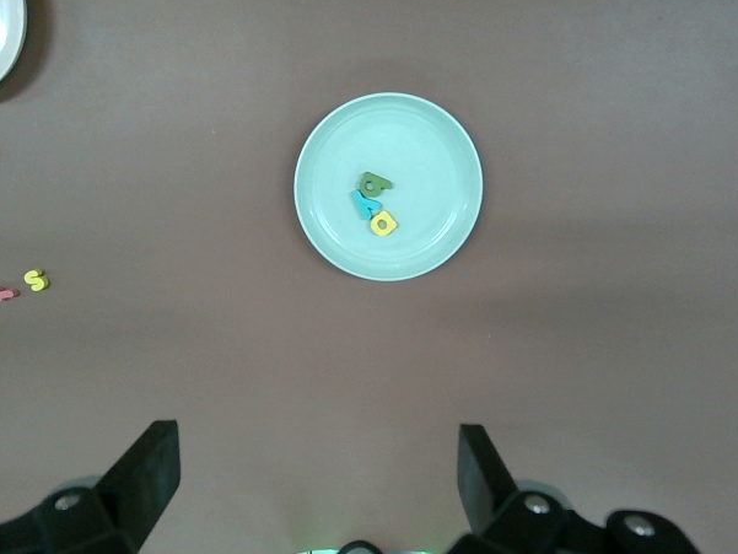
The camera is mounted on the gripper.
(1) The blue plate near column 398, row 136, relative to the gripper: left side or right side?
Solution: right
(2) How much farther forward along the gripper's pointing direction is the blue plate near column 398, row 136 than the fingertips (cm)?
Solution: 36.1 cm
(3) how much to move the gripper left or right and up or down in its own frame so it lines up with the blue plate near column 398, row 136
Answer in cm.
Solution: right by 6.1 cm, then up by 15.1 cm
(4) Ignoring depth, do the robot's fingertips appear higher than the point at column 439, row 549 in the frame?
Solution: yes
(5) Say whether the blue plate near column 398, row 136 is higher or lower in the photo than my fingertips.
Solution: higher
